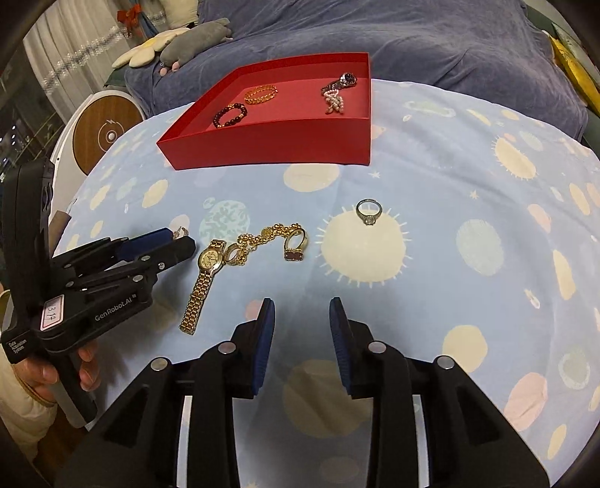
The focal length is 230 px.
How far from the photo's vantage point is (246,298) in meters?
0.16

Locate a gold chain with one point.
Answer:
(260, 239)

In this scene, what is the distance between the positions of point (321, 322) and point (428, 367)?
0.08 meters

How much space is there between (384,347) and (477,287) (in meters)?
0.10

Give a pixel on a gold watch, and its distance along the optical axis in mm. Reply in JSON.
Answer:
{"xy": [206, 273], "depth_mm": 170}

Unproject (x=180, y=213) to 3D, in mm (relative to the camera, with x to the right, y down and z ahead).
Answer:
(-123, -32, 215)

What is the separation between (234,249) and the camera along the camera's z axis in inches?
7.04

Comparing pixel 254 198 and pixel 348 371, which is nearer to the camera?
pixel 348 371

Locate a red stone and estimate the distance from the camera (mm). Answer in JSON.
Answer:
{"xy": [296, 246], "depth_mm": 169}

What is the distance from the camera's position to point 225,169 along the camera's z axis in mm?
235

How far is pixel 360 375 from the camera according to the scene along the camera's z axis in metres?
0.07

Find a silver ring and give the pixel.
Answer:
[370,210]

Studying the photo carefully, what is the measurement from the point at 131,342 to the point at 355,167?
0.26m

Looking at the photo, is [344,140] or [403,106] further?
[403,106]

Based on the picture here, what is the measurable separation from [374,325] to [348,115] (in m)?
0.24

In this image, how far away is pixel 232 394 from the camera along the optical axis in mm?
65

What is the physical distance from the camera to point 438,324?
0.12 meters

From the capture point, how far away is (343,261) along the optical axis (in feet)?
0.51

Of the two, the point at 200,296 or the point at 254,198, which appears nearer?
the point at 200,296

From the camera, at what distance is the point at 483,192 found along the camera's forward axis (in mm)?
156

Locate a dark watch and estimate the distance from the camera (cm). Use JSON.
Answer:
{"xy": [342, 81], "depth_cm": 28.1}

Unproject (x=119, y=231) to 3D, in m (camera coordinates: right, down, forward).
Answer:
(-0.234, -0.016, 0.231)
